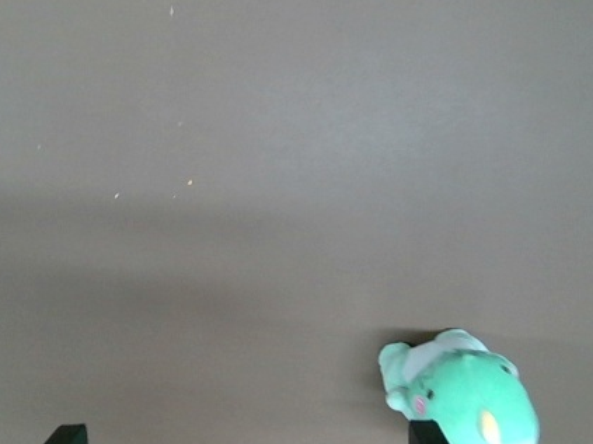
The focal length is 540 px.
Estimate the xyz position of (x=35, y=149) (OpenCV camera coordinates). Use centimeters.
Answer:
(-28.2, -7.9, 58.0)

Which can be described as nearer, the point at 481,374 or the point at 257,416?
the point at 481,374

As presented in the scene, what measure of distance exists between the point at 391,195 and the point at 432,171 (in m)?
0.050

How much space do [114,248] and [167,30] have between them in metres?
0.241

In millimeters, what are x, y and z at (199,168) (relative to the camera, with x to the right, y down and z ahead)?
(-104, -57, 584)

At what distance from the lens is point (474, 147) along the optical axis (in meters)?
0.584

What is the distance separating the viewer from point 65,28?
56.5 centimetres

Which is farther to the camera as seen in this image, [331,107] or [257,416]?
[257,416]

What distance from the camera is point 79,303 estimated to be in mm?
600

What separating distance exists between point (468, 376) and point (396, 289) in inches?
6.47

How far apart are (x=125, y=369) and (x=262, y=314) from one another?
0.170m

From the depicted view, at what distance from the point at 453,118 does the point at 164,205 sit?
12.71 inches

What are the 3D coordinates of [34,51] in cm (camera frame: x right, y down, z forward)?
(-27.7, -18.0, 56.7)

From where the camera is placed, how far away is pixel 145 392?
24.13 inches

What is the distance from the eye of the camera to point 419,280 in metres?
0.601

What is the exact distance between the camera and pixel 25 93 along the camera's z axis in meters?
0.572

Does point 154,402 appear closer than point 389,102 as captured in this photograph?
No

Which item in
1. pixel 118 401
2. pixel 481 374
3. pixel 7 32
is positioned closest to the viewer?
pixel 481 374

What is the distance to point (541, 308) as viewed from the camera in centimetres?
60.6

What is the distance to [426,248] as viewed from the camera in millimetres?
596

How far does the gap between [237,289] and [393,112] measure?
0.834ft

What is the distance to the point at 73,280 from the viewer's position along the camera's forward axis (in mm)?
597

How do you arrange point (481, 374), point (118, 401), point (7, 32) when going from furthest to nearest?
point (118, 401) > point (7, 32) > point (481, 374)
